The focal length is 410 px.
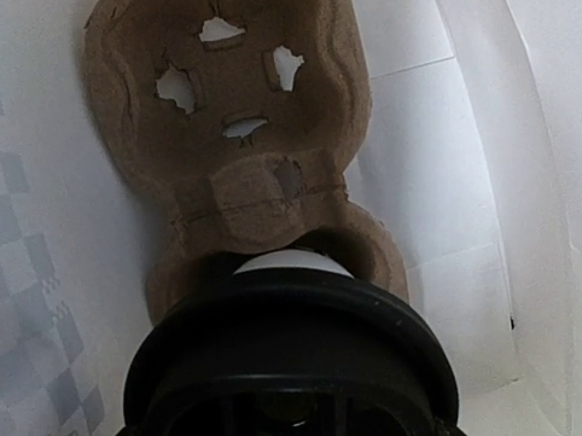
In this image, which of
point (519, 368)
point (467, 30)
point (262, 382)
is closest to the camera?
point (262, 382)

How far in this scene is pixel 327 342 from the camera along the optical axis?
7.7cm

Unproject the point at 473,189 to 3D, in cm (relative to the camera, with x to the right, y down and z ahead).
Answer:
(9.4, -1.5, 19.6)

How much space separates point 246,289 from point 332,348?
22 mm

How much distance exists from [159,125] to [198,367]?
108 mm

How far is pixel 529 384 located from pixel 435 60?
19.3 centimetres

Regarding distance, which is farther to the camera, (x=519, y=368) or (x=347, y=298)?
(x=519, y=368)

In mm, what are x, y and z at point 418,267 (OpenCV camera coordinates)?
(65, 25, 201)

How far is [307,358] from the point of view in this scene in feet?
0.238

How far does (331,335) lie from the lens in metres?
0.079

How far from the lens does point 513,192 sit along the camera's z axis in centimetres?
18.9

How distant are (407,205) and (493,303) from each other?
3.00 inches

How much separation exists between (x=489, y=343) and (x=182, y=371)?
0.194 metres

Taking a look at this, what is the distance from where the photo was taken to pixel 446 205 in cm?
19.7

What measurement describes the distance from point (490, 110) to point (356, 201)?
0.274 ft

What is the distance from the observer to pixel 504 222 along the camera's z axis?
196 millimetres

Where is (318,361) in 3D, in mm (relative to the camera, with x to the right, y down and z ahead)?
(5, 26, 72)

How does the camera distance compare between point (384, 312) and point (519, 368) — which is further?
point (519, 368)

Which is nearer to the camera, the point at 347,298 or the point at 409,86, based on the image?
the point at 347,298

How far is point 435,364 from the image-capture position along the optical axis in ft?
0.278

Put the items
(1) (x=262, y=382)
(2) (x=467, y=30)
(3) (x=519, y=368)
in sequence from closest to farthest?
(1) (x=262, y=382) → (2) (x=467, y=30) → (3) (x=519, y=368)

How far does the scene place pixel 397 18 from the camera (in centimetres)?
18.5

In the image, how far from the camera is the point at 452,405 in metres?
0.085
